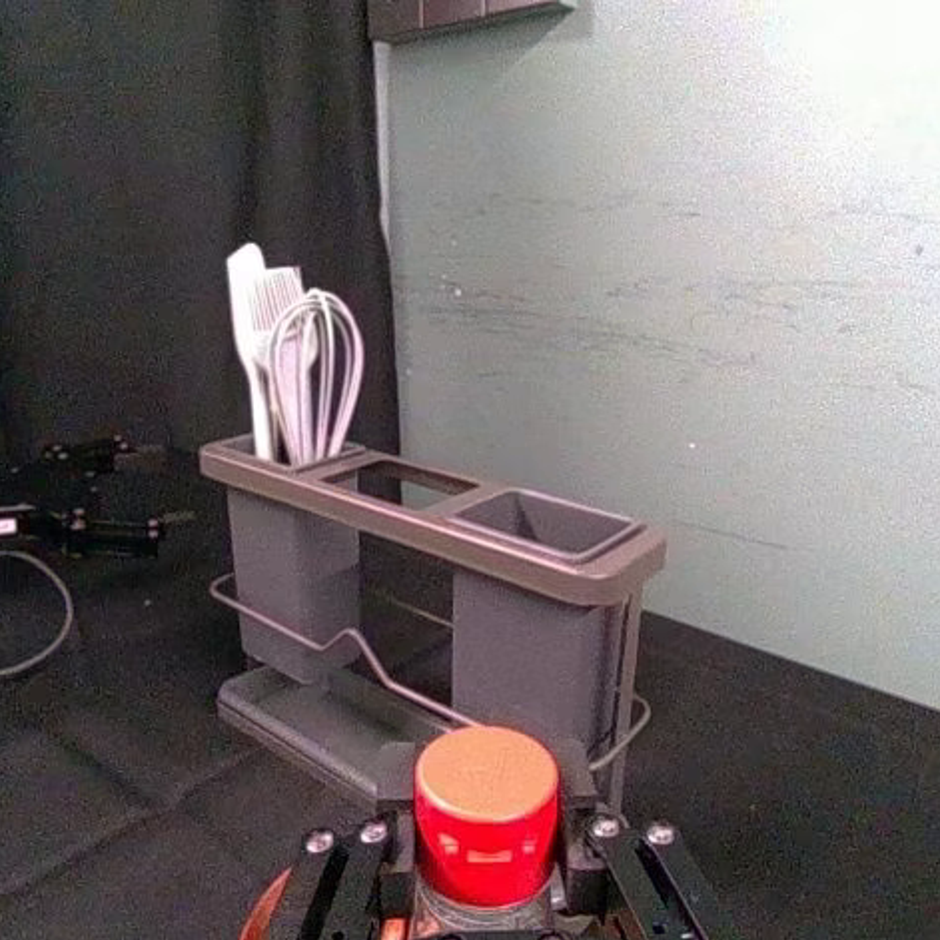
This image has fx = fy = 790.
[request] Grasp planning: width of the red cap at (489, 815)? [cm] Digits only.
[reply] 2.6
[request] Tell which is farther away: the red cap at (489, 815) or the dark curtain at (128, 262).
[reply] dark curtain
